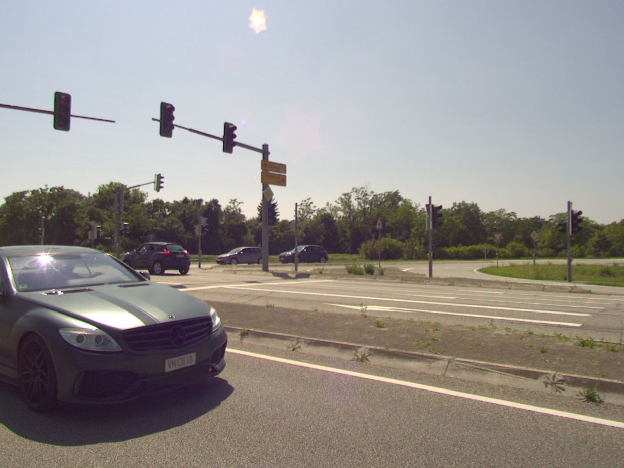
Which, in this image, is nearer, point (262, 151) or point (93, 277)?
point (93, 277)

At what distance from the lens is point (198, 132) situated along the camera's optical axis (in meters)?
22.1

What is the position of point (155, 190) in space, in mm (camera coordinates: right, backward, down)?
(-11934, -37334, -3227)

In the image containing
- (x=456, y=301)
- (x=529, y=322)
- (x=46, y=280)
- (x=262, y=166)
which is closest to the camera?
(x=46, y=280)

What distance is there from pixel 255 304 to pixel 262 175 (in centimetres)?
1498

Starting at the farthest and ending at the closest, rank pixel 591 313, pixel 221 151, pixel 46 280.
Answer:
pixel 221 151
pixel 591 313
pixel 46 280

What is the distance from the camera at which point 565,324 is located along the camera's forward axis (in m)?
8.43

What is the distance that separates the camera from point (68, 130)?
59.8ft

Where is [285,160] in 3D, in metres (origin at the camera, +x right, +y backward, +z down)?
(-1.46, -26.59, -3.78)

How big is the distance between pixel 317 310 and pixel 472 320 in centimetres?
290

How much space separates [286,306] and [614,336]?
18.8 ft

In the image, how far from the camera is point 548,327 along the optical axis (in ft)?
27.1

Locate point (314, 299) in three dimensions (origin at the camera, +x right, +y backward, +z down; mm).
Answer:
(45, -12257, 1533)

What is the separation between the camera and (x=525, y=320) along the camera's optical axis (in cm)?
876

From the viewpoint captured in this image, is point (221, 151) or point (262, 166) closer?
point (221, 151)

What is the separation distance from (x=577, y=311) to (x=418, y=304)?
290cm

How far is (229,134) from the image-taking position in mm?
23189

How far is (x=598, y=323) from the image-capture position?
8.61 meters

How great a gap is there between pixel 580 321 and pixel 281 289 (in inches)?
323

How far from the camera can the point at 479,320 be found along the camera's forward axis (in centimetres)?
884

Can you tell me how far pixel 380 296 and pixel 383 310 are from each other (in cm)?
267

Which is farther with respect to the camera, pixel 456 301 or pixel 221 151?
pixel 221 151

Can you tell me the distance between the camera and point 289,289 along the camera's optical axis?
15.0 m
